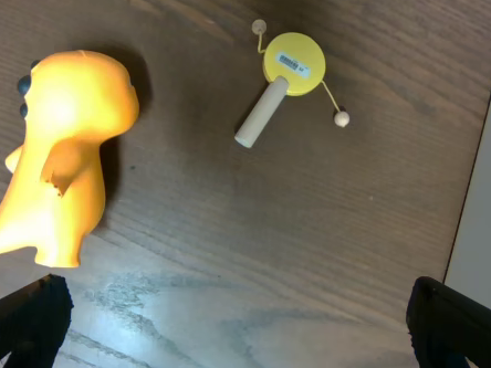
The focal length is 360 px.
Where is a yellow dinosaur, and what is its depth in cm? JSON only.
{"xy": [80, 112], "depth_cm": 21.7}
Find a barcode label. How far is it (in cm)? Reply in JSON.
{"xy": [286, 60], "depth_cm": 28.1}
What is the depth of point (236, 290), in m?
0.28
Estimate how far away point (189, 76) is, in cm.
28.2
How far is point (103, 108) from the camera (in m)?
0.22
